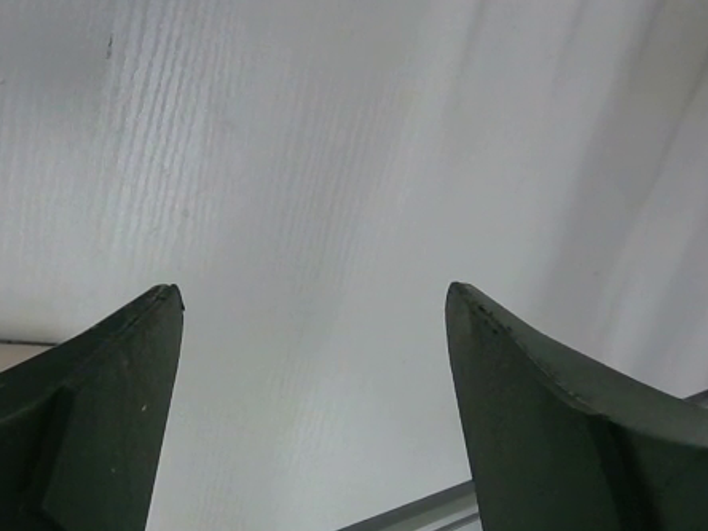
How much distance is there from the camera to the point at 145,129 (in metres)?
0.205

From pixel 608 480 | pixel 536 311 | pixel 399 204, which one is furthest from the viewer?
pixel 536 311

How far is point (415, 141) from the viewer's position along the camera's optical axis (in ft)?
0.935

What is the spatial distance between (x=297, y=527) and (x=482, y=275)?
0.602 ft

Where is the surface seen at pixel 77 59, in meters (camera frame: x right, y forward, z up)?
(-0.085, 0.181, 0.063)

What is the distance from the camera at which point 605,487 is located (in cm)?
7.0

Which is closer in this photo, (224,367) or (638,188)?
(224,367)

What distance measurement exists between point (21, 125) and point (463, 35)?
7.29 inches

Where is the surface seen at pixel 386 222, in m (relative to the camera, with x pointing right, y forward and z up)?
(0.015, 0.298, 0.021)

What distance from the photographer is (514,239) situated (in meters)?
0.371

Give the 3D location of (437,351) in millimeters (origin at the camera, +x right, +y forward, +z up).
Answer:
(49, 377, -50)

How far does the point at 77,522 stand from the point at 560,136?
1.062ft

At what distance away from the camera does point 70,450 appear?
84mm

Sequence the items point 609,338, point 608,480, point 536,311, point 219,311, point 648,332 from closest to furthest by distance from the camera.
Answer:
point 608,480 → point 219,311 → point 536,311 → point 609,338 → point 648,332

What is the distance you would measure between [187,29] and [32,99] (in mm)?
54

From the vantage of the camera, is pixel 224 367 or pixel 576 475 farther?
pixel 224 367

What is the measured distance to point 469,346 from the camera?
0.129 m

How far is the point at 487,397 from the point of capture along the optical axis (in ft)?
0.380

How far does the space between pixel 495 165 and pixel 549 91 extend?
0.156 feet

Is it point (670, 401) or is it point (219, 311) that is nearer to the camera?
point (670, 401)

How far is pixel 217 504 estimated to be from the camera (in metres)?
0.322

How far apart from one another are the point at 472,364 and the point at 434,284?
8.61 inches

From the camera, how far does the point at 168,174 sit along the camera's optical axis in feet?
0.717
